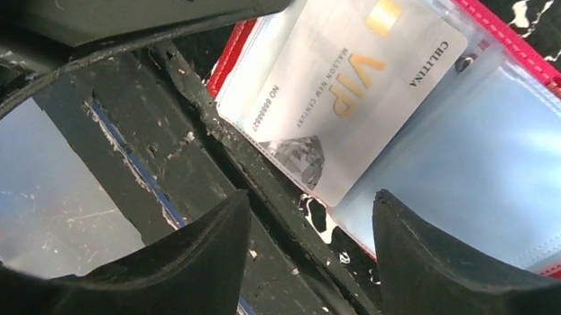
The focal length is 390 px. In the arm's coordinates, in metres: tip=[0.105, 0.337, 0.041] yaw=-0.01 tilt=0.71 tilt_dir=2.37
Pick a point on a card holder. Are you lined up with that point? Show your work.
Card holder: at (510, 162)
Going straight down, the gripper lands at: (333, 177)
Error right in the picture ≈ 0.064 m
Error up in the picture ≈ 0.022 m
Picture right, in the arm's axes = (cos(yaw), sin(yaw)) = (cos(-0.01), sin(-0.01)) = (1.000, -0.010)
Picture up, in the arm's axes = (-sin(yaw), cos(yaw)) = (0.010, 1.000)
Move = error right * picture right + error up * picture up = 0.064 * (1.000, -0.010) + 0.022 * (0.010, 1.000) = (0.064, 0.021) m
Target = tip + move = (0.105, 0.337) + (0.064, 0.021) = (0.169, 0.358) m
Length of the move = sqrt(0.064^2 + 0.021^2) = 0.067 m
Lined up (within 0.02 m)? 0.067 >= 0.02, so no
